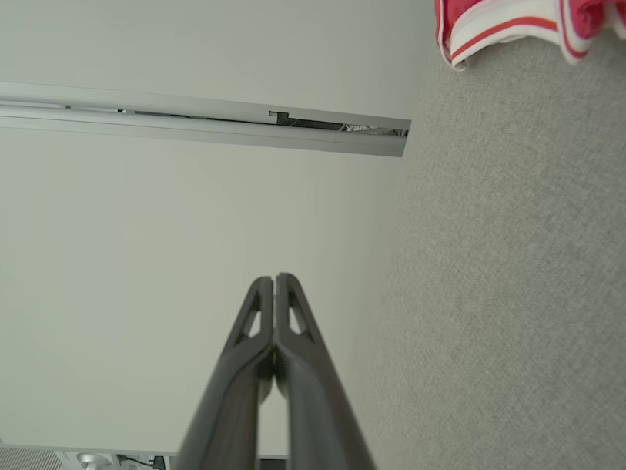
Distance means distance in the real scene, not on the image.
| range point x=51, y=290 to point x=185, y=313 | 28.2 centimeters |
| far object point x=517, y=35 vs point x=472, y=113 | point x=472, y=113 |
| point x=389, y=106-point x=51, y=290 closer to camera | point x=389, y=106 |
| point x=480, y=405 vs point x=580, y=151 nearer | point x=580, y=151 |
